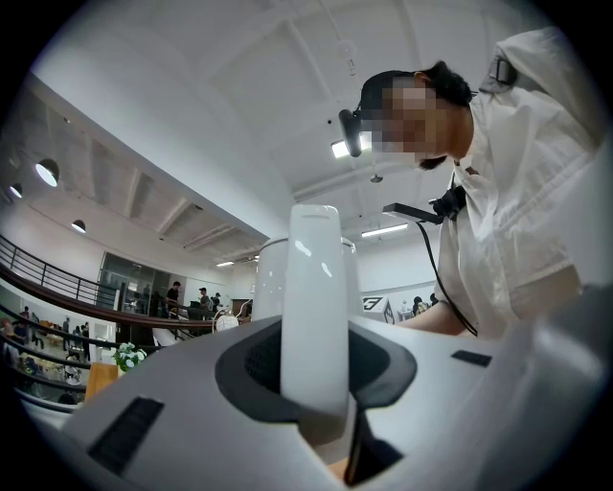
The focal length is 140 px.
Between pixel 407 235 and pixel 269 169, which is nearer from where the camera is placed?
pixel 269 169

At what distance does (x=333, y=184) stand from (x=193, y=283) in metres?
6.841

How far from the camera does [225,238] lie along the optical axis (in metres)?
5.132

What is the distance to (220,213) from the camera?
1.585 m

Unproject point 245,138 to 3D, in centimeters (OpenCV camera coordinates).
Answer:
(-109.6, -182.9, 205.8)

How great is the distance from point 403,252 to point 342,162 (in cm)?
370.7

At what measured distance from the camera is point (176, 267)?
15.629 ft

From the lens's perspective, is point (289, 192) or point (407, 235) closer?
point (289, 192)

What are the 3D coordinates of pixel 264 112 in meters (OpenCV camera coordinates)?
(-0.685, -2.038, 1.729)

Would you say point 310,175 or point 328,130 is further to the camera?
point 310,175

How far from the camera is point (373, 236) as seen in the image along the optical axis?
15.820ft

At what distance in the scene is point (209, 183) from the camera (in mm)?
1394

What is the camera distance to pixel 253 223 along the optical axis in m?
1.965

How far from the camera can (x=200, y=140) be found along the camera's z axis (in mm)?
1304

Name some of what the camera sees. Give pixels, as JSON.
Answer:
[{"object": "handle", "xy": [311, 298]}]

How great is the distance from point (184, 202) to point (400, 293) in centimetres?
706.4

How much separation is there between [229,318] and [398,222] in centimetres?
513.7

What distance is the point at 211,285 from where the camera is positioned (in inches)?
226.29
